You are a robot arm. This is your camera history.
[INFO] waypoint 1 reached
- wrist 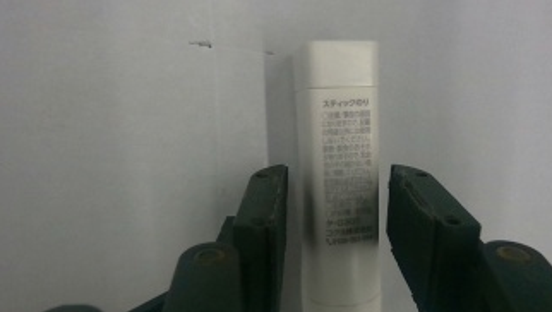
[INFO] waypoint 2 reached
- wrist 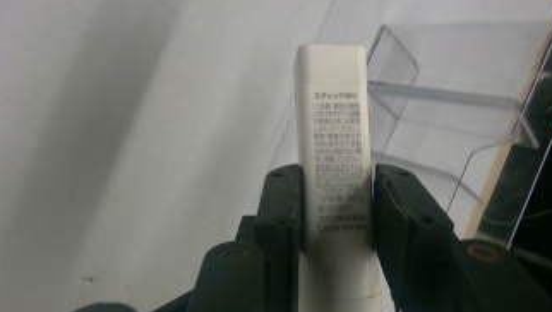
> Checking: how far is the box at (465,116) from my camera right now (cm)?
18
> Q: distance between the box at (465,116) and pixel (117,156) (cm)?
16
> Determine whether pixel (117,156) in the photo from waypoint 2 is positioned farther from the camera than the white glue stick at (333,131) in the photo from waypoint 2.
yes
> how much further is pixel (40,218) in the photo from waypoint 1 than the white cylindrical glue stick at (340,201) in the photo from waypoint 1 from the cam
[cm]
2
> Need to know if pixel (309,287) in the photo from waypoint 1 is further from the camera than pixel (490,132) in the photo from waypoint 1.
no
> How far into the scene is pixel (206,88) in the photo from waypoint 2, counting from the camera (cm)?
17
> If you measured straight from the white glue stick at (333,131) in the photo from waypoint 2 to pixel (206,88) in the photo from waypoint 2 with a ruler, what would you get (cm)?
10
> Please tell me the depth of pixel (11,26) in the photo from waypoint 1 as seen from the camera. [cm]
10
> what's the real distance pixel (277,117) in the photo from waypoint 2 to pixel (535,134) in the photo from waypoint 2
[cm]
15
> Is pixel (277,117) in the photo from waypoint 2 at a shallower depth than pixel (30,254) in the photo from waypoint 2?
no
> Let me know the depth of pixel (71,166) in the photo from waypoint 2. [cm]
15
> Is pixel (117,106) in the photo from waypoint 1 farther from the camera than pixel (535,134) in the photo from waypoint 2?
no
